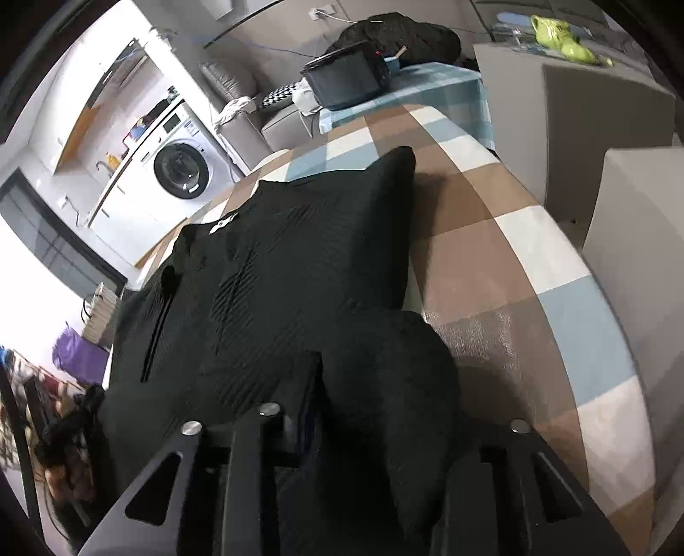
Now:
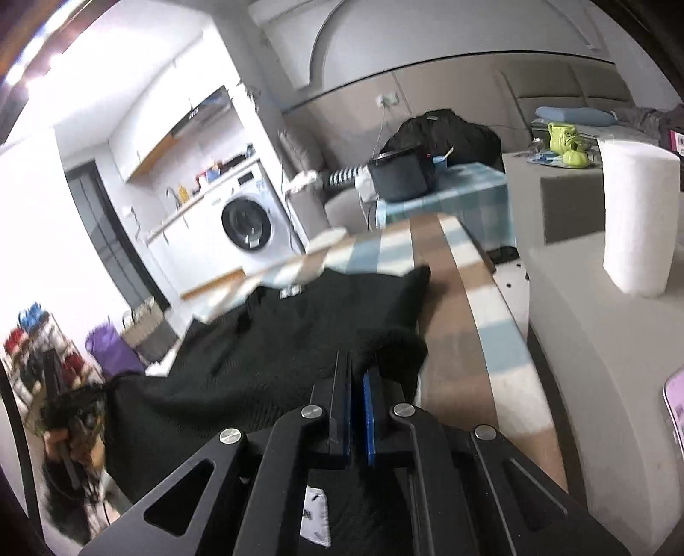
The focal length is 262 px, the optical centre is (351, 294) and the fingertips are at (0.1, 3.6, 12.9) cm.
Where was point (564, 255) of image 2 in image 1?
[646, 164]
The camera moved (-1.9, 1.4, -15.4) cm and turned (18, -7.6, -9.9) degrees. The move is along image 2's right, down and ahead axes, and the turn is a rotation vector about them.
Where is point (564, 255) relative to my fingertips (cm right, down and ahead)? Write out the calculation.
Same point in image 1: (646, 164)
Lens distortion: too large to triangulate
Depth by eye ≈ 20.2 cm
Right of the camera ≈ 22.0 cm
Down from the camera ≈ -4.1 cm
From the fingertips = (right, down, depth) - fingertips = (22.0, -4.1, 20.2) - (0.1, 3.6, 12.9) = (21.9, -7.7, 7.3) cm
Between the fingers? no
